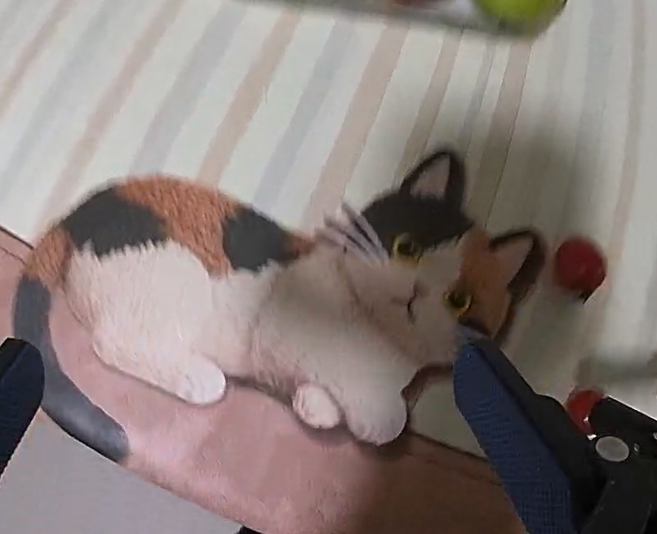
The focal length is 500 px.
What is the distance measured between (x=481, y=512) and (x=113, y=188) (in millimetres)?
281

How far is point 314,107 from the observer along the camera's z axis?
278 mm

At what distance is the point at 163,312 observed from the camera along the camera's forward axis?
0.845 ft

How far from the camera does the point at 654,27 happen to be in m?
0.301

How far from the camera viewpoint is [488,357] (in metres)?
0.105

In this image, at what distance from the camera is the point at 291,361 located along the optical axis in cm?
25.8

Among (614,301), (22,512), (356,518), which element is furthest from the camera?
(22,512)

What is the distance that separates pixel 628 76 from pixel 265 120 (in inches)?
10.20

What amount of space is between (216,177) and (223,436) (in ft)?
0.464

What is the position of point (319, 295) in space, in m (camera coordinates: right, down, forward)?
(-0.005, 0.015, 0.263)

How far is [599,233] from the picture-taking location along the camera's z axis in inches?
10.84

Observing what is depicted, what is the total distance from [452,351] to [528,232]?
0.080 metres

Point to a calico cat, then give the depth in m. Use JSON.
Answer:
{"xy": [266, 294], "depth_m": 0.262}

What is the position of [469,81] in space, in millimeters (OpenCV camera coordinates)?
(90, -110, 285)

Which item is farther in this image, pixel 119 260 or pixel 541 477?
pixel 119 260

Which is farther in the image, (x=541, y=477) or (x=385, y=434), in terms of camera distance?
(x=385, y=434)

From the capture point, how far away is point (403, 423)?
0.256m

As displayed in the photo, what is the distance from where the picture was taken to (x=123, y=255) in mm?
261
